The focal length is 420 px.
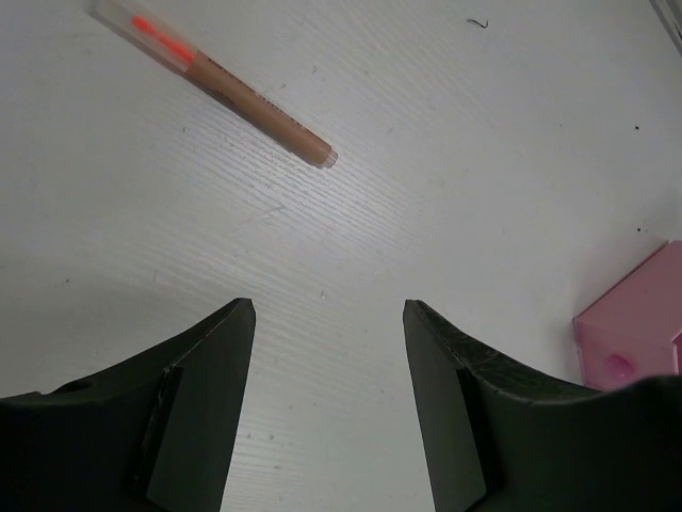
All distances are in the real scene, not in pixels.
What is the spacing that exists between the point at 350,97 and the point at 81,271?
15.6 centimetres

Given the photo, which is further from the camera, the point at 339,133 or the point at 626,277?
the point at 626,277

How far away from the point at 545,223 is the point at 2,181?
12.92 inches

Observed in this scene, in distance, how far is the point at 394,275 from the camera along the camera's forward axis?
0.841ft

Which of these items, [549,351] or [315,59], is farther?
[549,351]

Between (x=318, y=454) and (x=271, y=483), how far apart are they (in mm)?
31

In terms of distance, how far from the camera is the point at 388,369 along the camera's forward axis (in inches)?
10.42

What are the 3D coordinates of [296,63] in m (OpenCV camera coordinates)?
(-0.024, -0.099, 0.208)

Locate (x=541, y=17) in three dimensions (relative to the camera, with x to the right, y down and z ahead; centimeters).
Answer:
(13.8, -17.0, 28.8)

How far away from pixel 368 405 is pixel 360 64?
0.658 feet

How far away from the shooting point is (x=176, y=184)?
0.620ft

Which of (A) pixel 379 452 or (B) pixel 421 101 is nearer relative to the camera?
(B) pixel 421 101

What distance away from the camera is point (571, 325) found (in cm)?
35.7

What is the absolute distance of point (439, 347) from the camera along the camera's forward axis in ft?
0.32

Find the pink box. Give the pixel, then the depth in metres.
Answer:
[634, 336], 0.314 metres

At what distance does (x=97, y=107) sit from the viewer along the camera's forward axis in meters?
0.17

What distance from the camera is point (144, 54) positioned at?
17.5 centimetres

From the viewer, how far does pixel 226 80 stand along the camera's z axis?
18.6cm

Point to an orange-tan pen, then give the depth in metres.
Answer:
(240, 97), 0.190 metres
